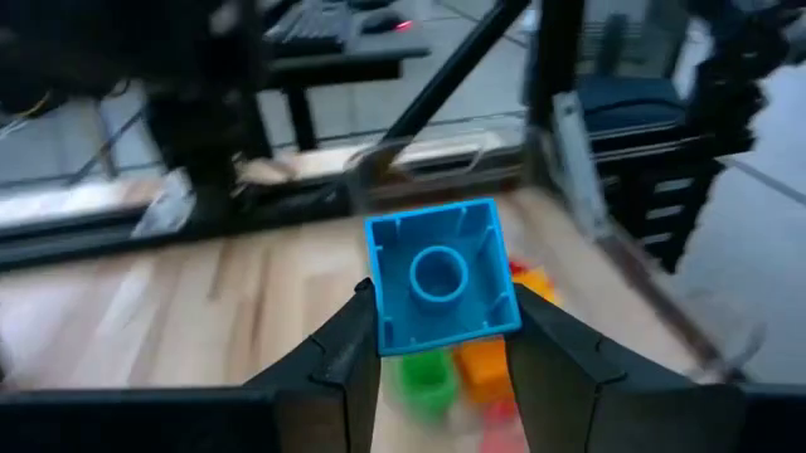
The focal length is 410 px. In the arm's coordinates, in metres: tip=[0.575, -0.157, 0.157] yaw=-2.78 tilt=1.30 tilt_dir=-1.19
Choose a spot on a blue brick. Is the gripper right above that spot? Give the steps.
Blue brick: pixel (440, 276)
Going straight down, the gripper lands at: (444, 301)
Gap right in the image: about -0.001 m
Gap up in the image: about -0.002 m
Image right, in the arm's axes = (cos(yaw), sin(yaw)) = (cos(-2.78), sin(-2.78)) = (-0.935, -0.354)
Image up, in the arm's axes = (-sin(yaw), cos(yaw)) = (0.354, -0.935)
Move = gap right * image right + gap up * image up = -0.001 * (-0.935, -0.354) + (-0.002) * (0.354, -0.935) = (0.000, 0.002) m
Target = tip + move = (0.575, -0.157) + (0.000, 0.002) = (0.575, -0.155) m
Distance to move = sqrt(0.000^2 + 0.002^2) = 0.002 m
Lined up (within 0.02 m)? 0.002 < 0.02, so yes
